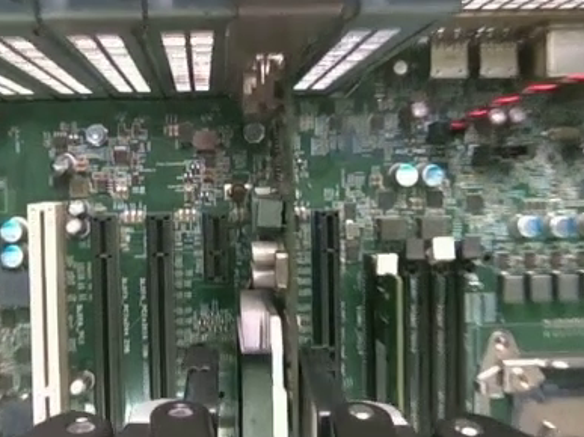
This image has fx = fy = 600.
**Question:** i need the depth for the green motherboard at (581, 181)
**Answer:** 9.4 inches.

**Question:** what depth is pixel (139, 207) at
**Answer:** 8.5 inches.

**Question:** How much distance separates the camera from pixel (400, 14)?
**Answer:** 4.6 inches.

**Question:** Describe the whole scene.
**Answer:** This is a close view of a green computer circuit board crowded with small electronic parts, with long slots running up and down the picture. A metal case edge with vent openings runs along the top, and a red cable is at the upper right. Dark gripper parts show along the bottom edge.

**Question:** Does pixel (396, 124) sit beyond the 20 inches mark from the camera?
**Answer:** No.

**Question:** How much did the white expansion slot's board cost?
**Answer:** Can't tell from the photo.

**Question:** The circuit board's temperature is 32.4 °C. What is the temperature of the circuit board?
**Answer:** The circuit board's temperature is 32.4 °C.

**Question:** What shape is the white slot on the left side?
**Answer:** It is a long, narrow rectangle.

